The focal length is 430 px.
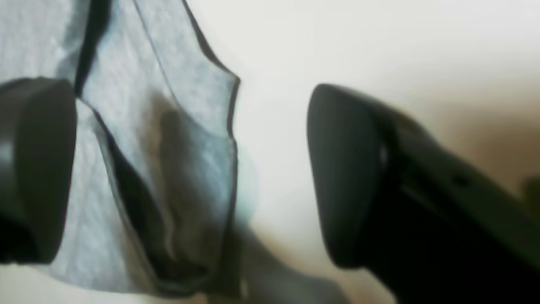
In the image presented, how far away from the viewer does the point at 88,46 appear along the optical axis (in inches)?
6.28

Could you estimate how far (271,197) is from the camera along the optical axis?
133 mm

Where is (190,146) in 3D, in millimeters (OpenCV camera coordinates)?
(-27, -2, 146)

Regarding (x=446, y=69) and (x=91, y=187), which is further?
(x=91, y=187)

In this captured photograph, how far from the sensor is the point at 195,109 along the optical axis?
0.14 metres

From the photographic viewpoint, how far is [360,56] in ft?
0.37

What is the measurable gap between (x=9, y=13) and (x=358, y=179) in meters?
0.19

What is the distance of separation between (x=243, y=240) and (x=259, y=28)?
2.61 inches

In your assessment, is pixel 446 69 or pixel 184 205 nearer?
pixel 446 69

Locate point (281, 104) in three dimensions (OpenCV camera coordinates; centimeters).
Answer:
(0.3, -1.3, 12.6)

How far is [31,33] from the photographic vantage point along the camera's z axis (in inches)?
6.74

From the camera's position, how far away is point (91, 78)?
6.40 inches

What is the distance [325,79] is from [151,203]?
0.267 ft

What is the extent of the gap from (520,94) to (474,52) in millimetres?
12

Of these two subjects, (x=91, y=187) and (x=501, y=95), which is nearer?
(x=501, y=95)

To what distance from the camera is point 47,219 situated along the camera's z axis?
0.08m

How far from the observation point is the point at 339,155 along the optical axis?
0.291ft

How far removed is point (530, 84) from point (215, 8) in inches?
3.19

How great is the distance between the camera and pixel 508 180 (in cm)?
10.3

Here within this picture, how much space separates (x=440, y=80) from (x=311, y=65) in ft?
0.10

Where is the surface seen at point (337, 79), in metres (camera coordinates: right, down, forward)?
(0.017, -0.019, 0.116)
